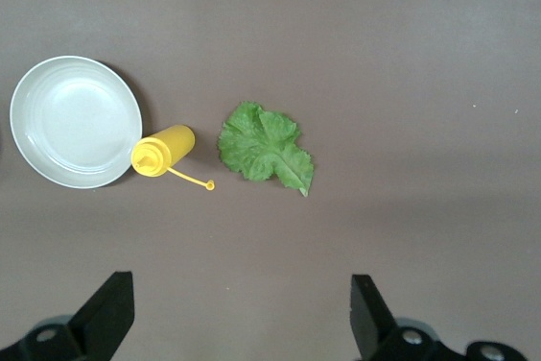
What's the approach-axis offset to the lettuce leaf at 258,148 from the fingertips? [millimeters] Roughly 403 mm.
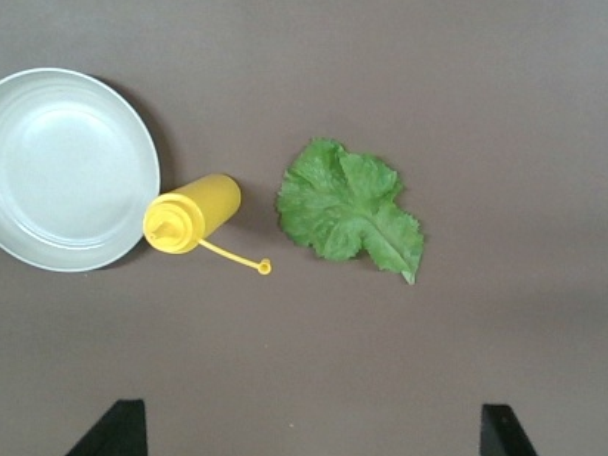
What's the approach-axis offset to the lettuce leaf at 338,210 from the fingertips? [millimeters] Roughly 404 mm.
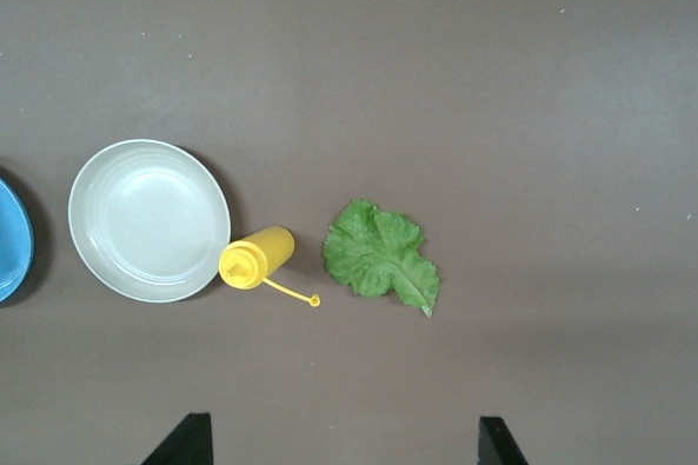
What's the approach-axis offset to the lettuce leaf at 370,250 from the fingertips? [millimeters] Roughly 406 mm.
